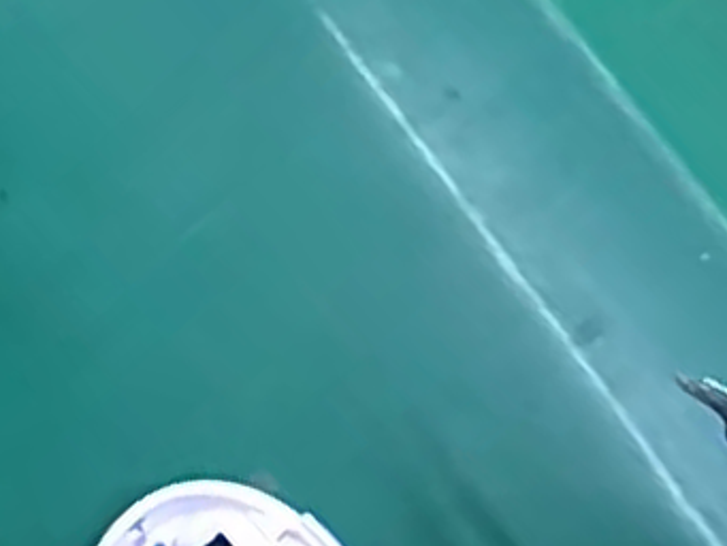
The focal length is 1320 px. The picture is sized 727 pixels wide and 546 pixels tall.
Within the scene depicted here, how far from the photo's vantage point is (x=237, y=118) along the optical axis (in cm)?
33.6

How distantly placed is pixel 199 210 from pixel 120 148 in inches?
1.03

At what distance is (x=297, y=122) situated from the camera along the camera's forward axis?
33.6 centimetres

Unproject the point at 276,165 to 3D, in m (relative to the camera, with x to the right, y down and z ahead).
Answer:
(-0.022, -0.027, 0.335)

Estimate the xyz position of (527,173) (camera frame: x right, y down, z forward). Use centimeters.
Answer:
(4.1, -2.5, 33.9)

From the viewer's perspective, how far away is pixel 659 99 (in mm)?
356

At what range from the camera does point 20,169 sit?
0.330 metres

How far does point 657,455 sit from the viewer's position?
0.330 meters

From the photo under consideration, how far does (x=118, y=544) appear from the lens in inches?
12.22

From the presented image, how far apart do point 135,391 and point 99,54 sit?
8.7cm

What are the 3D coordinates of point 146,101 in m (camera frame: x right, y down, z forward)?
(-0.056, -0.044, 0.336)

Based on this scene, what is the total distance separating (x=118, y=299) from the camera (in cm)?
32.8

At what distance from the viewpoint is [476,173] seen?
337 mm

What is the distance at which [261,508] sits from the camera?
0.319 meters

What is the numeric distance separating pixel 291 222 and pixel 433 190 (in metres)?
0.037

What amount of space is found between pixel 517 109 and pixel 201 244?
87 mm

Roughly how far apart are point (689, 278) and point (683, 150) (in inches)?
1.48
